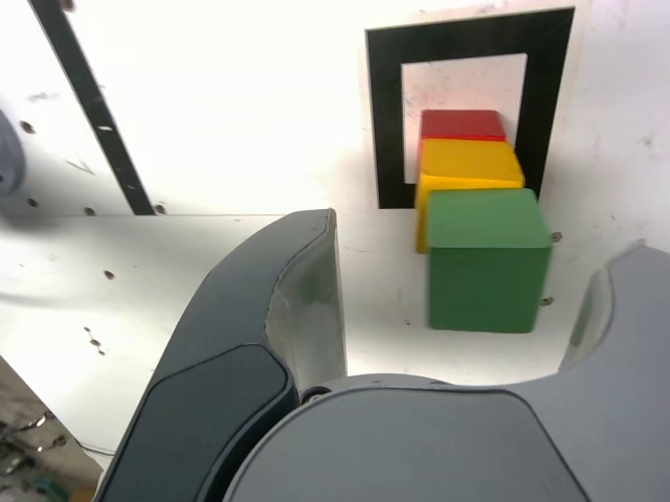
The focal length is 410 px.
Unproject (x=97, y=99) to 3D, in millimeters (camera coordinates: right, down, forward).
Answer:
(-151, -98, 261)

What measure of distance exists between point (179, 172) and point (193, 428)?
9.81 inches

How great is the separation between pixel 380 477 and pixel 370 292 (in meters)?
0.266

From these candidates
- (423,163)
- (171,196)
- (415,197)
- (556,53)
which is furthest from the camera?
(171,196)

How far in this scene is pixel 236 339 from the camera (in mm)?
77

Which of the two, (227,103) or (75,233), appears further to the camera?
(75,233)

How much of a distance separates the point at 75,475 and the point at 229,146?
127.64 inches

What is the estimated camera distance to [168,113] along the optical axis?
257 mm

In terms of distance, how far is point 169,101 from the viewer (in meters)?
0.252

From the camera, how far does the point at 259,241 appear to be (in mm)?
104

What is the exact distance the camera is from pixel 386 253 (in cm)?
29.0

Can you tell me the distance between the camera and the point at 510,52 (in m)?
0.202

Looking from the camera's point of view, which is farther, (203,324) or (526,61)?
(526,61)

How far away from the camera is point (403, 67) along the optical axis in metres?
0.215

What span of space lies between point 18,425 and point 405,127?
9.982 feet

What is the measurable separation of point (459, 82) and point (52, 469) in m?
3.426

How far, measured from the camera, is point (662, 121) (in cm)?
20.7

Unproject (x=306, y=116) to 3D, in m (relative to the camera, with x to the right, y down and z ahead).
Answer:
(-0.015, -0.080, 0.241)

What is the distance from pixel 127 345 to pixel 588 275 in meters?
0.424

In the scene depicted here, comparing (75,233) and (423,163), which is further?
(75,233)

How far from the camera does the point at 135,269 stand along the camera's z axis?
0.351m

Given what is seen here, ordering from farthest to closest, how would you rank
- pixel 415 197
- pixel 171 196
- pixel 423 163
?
pixel 171 196 > pixel 415 197 > pixel 423 163

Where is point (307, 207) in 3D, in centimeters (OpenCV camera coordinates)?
(-1.7, -3.0, 28.0)
